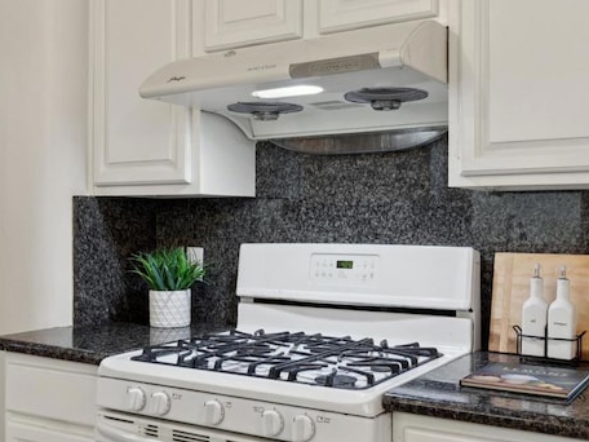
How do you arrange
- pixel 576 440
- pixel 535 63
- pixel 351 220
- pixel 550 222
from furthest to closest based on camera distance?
pixel 351 220, pixel 550 222, pixel 535 63, pixel 576 440

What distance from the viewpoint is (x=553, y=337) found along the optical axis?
5.68 ft

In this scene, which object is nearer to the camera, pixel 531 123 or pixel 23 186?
pixel 531 123

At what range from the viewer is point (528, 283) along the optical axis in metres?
1.86

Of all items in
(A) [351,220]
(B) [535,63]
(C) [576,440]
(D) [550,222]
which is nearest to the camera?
(C) [576,440]

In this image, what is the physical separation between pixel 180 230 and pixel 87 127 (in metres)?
0.50

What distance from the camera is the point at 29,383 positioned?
2096 mm

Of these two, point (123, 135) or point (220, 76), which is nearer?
point (220, 76)

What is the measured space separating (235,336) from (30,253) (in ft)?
2.42

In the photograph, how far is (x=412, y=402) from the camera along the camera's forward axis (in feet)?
4.58

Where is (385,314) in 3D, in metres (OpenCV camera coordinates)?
(0.26, 0.27, 2.02)

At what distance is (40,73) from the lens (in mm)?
2318

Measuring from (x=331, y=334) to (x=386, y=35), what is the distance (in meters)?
0.91

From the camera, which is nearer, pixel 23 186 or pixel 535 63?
pixel 535 63

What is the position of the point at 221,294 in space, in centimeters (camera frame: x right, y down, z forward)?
(-25, 25, 250)

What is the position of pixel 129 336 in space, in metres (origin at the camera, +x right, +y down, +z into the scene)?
(-0.50, 0.35, 2.19)

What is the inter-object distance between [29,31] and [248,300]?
112cm

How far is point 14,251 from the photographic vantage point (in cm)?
235

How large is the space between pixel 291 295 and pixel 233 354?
0.38m

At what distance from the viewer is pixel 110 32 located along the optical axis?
2.30 metres

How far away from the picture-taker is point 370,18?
1794mm

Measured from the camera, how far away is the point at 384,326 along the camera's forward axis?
2.02 m

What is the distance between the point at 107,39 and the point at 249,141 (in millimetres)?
557
